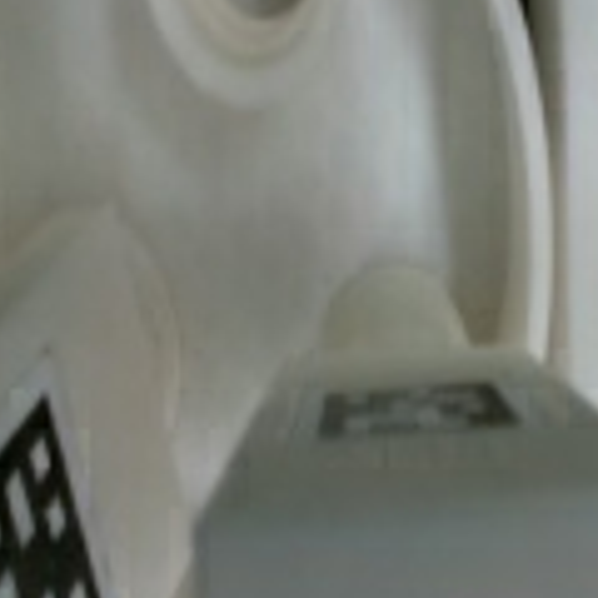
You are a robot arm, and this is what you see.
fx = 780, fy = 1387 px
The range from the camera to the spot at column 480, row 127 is 5.4 in.
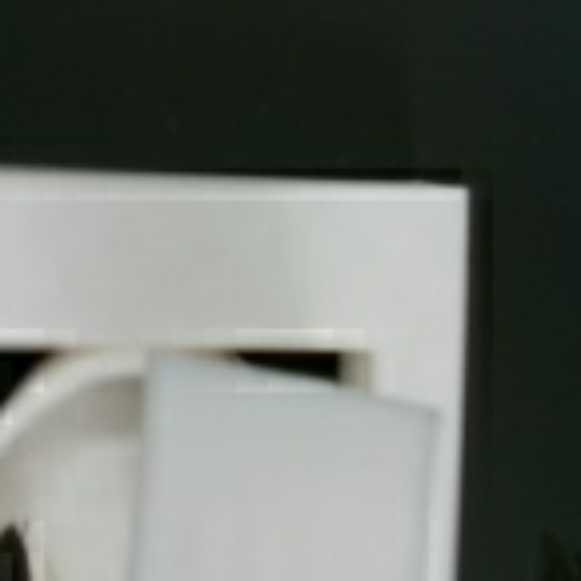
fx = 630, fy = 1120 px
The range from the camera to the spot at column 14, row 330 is 4.9 in.
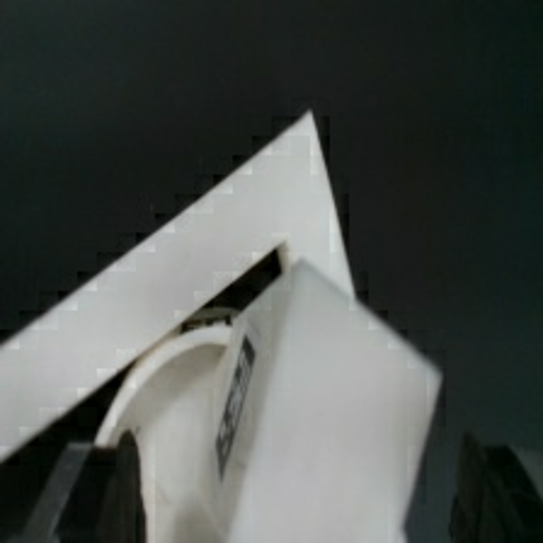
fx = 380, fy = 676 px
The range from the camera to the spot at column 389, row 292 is 7.1 in.
